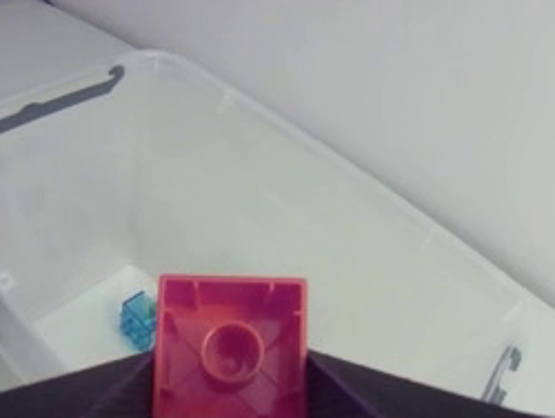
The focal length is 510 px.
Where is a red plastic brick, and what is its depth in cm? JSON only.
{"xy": [229, 347], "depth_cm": 10.1}
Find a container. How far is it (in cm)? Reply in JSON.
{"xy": [127, 176], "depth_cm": 35.5}
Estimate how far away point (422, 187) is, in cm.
54.4
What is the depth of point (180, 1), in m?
0.62
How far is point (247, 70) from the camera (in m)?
0.61
